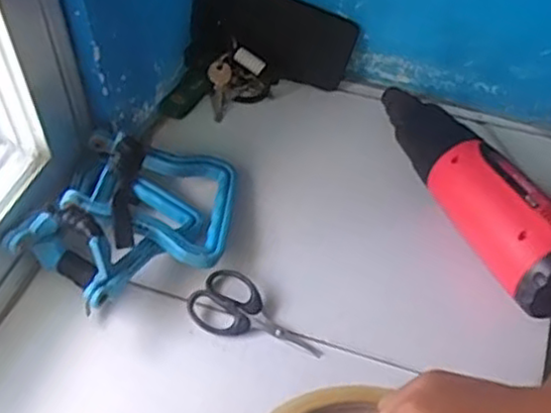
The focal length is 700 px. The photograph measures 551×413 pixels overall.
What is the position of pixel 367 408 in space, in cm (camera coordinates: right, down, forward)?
(5.3, 11.6, 39.8)

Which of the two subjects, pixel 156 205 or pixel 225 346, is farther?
pixel 156 205

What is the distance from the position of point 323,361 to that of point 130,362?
151mm

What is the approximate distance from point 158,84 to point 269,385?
33.5 centimetres

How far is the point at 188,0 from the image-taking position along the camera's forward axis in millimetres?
707

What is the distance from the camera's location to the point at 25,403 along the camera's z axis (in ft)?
1.703

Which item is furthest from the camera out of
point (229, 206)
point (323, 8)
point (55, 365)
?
point (323, 8)

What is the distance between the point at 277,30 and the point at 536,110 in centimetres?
27.6

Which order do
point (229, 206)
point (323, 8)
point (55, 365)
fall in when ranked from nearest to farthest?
1. point (55, 365)
2. point (229, 206)
3. point (323, 8)

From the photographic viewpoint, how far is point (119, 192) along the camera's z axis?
22.29 inches

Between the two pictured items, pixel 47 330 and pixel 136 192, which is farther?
pixel 136 192

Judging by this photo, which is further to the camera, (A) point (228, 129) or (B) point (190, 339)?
(A) point (228, 129)

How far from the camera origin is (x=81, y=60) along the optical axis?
570mm

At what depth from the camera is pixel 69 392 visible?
20.84 inches

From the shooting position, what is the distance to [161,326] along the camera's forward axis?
564mm

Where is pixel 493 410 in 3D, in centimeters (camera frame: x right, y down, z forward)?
(10.3, 9.6, 32.5)

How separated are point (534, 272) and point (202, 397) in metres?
0.265

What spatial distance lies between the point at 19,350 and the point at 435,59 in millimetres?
468

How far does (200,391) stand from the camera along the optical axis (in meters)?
0.528

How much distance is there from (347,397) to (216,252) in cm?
21.2

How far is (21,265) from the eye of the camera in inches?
22.43

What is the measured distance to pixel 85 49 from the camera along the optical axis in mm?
568

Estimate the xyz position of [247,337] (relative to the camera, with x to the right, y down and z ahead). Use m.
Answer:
(-0.022, 0.103, 0.549)
